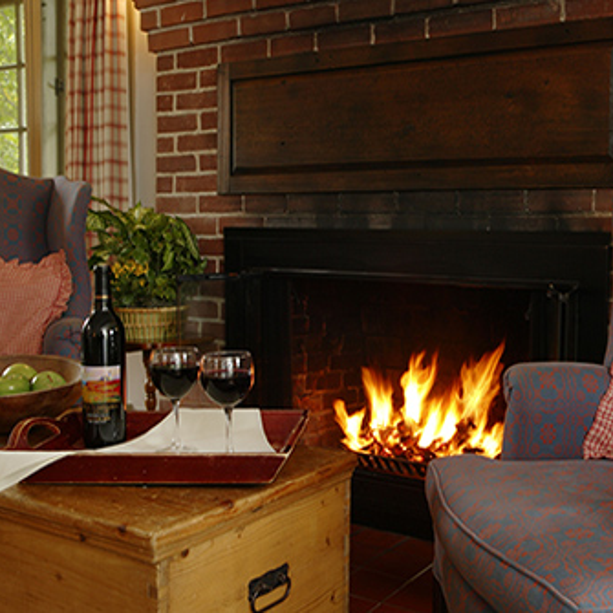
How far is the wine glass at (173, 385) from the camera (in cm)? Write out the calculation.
Edge pixels: (174, 346), (174, 450)
Actual size ≈ 17.4 cm
Size in pixels = 450 - 346 = 104 px
Focal length ≈ 800 px
Depth = focal length * actual size / size in pixels = 800 * 17.4 / 104 = 133.8 cm
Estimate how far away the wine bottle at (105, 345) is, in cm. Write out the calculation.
Edge pixels: (103, 264), (102, 447)
Actual size ≈ 31.4 cm
Size in pixels = sqrt((103 - 102)^2 + (447 - 264)^2) = 183 px
Depth = focal length * actual size / size in pixels = 800 * 31.4 / 183 = 137.3 cm
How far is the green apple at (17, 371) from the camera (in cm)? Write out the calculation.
Edge pixels: (4, 368), (36, 373)
Actual size ≈ 6.3 cm
Size in pixels = sqrt((36 - 4)^2 + (373 - 368)^2) = 32 px
Depth = focal length * actual size / size in pixels = 800 * 6.3 / 32 = 157.5 cm
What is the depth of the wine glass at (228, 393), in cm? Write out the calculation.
Edge pixels: (227, 350), (227, 452)
Actual size ≈ 16.7 cm
Size in pixels = 452 - 350 = 102 px
Depth = focal length * actual size / size in pixels = 800 * 16.7 / 102 = 131.0 cm
